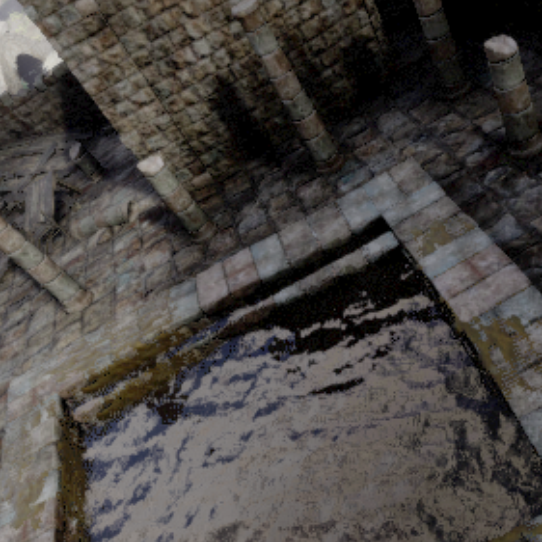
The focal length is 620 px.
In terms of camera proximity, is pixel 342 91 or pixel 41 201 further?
pixel 41 201

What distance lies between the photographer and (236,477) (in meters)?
10.0

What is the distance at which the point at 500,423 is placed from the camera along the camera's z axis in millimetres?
8099

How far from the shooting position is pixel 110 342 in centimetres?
1355

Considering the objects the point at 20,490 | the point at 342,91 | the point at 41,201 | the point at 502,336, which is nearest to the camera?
the point at 502,336

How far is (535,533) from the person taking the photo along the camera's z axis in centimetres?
621

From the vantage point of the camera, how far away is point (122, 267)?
1660 centimetres

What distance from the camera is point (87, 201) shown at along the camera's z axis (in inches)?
831

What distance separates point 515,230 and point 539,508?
5.04 m

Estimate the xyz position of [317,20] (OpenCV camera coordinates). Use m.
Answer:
(1.32, -6.16, 16.19)

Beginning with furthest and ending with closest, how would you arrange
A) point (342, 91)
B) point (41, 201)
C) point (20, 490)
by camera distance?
point (41, 201), point (342, 91), point (20, 490)

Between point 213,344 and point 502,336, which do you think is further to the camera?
point 213,344

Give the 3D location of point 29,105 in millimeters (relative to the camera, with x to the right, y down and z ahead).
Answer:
(-8553, -5928, 25822)

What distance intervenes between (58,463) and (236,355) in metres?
3.69

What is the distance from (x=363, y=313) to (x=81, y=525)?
6123 millimetres

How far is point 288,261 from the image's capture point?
12609 millimetres

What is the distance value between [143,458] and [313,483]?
381 cm

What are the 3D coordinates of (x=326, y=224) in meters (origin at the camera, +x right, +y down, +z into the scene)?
(1.23, -0.90, 12.85)

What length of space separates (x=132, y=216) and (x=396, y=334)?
10.1 m

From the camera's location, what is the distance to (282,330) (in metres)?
12.0

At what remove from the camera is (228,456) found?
10.4 m

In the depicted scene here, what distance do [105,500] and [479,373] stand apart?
275 inches

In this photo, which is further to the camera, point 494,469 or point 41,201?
point 41,201
